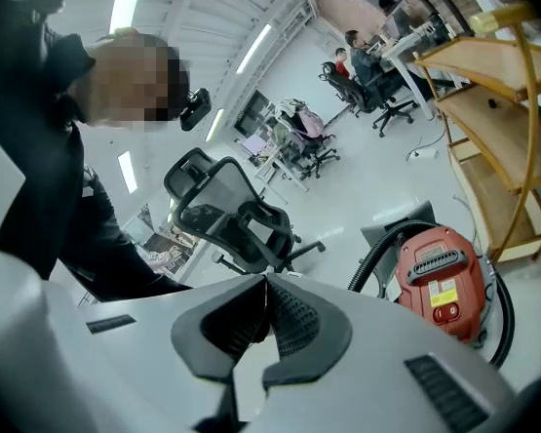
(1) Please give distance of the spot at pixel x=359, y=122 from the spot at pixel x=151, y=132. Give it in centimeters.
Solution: About 424.5 centimeters
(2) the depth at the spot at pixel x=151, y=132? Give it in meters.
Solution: About 2.204 meters
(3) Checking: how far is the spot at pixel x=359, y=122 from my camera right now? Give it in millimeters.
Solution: About 2366 millimeters
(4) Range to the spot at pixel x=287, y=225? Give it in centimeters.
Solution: About 105.0 centimeters
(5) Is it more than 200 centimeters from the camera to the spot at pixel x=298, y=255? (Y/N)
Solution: N
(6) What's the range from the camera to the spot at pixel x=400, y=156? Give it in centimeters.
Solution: About 107.4 centimeters
